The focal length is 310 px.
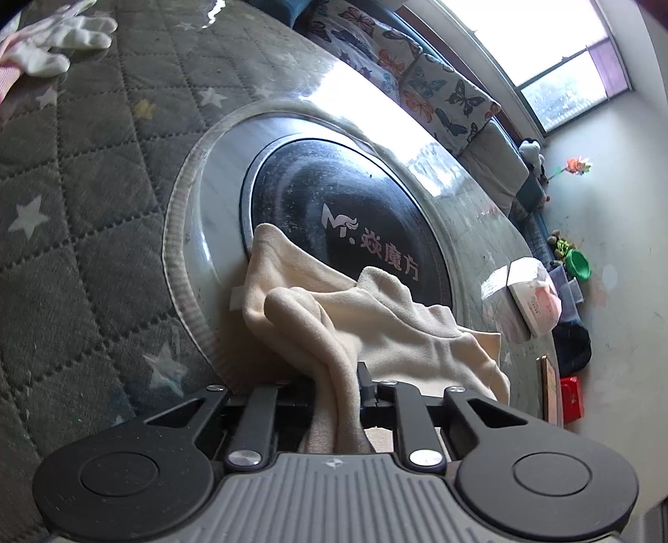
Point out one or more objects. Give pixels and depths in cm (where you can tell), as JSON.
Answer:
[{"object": "black round glass hob", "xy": [334, 217]}, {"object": "cream fleece garment", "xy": [376, 308], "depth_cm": 18.3}, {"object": "grey quilted star-print cover", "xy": [75, 208], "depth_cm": 11.1}, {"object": "round inset", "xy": [354, 208], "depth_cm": 25.9}]

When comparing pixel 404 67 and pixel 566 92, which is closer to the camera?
pixel 404 67

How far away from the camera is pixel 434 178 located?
41.3cm

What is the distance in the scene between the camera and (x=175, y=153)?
0.160 metres

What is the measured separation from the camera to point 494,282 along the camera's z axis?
0.420 m

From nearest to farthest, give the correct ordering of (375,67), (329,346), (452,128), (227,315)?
(329,346)
(227,315)
(375,67)
(452,128)

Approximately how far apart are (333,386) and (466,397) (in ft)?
0.169

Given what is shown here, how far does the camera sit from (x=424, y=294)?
11.05 inches

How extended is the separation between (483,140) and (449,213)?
1.779 metres

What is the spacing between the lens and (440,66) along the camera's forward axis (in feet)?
4.346

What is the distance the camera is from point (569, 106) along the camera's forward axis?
2.004 m

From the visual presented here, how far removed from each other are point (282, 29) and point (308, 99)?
188 millimetres

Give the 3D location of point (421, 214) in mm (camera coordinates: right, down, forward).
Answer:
(97, -91, 338)

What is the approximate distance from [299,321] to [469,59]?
2.755 m

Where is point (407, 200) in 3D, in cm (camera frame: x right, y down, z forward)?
(7.9, -10.4, 32.9)

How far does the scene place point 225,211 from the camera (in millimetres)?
175

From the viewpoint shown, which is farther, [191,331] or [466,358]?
[466,358]

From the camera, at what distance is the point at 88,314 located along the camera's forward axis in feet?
0.345
